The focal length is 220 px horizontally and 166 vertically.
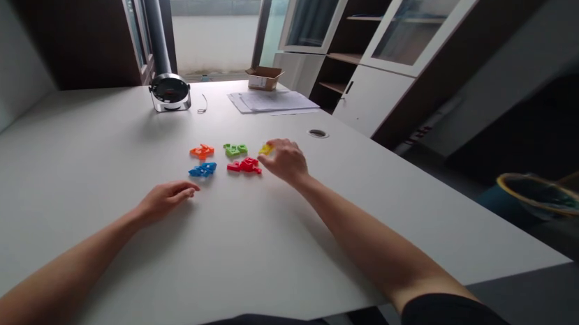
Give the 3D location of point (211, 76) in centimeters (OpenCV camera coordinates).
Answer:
(-100.5, -159.8, 273.3)

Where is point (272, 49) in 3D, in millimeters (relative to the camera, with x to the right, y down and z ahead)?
(-118, -1415, 1977)

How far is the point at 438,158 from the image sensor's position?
2.22 metres

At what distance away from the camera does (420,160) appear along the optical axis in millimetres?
2213

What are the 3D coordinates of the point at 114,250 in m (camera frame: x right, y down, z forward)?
(-0.269, 0.194, 0.306)

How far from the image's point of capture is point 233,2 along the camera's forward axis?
2172 mm

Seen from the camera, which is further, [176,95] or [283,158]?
[176,95]

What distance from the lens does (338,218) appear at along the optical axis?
1.469 ft

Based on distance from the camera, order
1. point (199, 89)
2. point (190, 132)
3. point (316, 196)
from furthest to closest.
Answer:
point (199, 89) > point (190, 132) > point (316, 196)

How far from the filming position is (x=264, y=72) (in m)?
1.02

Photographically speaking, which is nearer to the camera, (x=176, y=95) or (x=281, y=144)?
(x=281, y=144)

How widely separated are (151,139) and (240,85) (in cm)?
67.3

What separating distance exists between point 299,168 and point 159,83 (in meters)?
0.63

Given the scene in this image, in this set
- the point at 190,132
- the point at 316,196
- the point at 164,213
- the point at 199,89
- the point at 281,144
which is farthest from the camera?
the point at 199,89

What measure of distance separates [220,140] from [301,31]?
189.7 cm

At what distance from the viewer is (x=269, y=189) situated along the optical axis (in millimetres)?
545

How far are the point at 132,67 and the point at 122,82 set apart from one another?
11.1 cm

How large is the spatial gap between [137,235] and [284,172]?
1.048 feet

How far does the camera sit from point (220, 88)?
3.271ft

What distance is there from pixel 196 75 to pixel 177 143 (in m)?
2.84

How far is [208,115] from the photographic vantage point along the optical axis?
2.529ft

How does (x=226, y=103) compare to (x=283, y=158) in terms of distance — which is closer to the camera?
(x=283, y=158)

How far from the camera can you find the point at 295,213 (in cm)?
51.3
